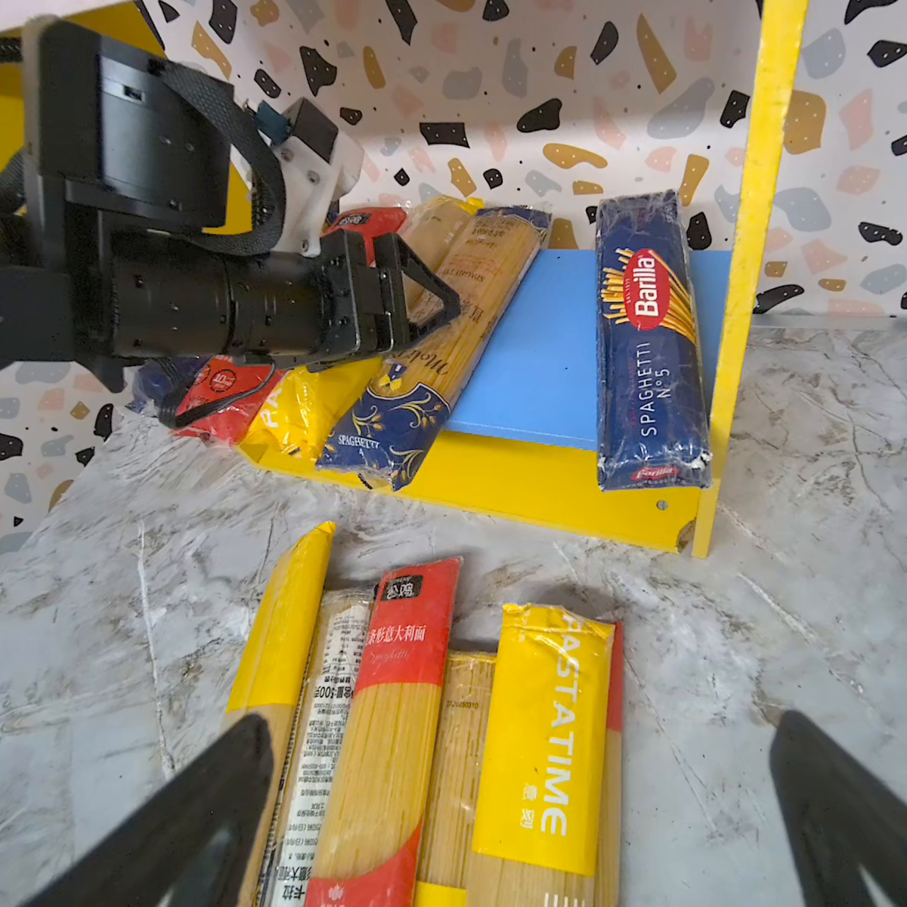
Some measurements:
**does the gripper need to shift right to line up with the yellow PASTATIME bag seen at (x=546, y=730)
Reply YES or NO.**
YES

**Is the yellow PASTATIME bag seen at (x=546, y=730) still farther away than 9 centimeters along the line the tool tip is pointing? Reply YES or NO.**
YES

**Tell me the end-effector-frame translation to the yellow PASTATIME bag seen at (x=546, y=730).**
1.8 centimeters to the right, then 21.9 centimeters down, then 16.0 centimeters forward

